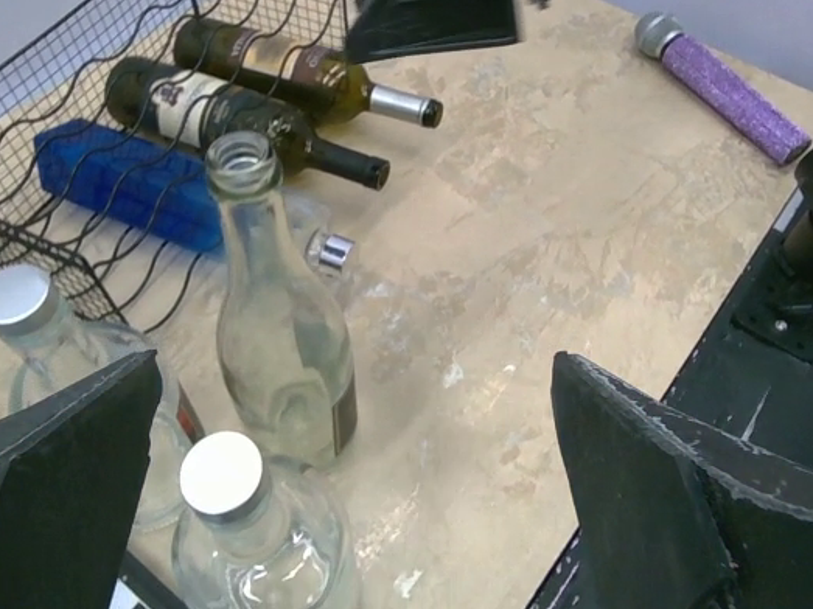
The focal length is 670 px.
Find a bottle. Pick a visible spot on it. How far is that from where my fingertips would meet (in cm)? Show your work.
Where the fingertips would meet: pixel (355, 361), depth ≈ 14.8 cm
Bottle: pixel (263, 560), depth ≈ 29.9 cm
Ahead = object depth - fingertip depth = 29.9 - 14.8 = 15.1 cm
Right of the fingertips ≈ -4.9 cm
Down from the fingertips ≈ 11.4 cm
Distance = sqrt(ahead^2 + right^2 + down^2) = sqrt(15.1^2 + (-4.9)^2 + 11.4^2) = 19.5 cm
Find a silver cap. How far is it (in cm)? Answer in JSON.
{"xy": [16, 295], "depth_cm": 30.3}
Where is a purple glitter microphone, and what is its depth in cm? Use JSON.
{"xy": [675, 50], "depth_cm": 75.6}
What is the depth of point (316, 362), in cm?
37.8
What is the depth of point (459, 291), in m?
0.59
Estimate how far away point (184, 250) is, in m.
0.62
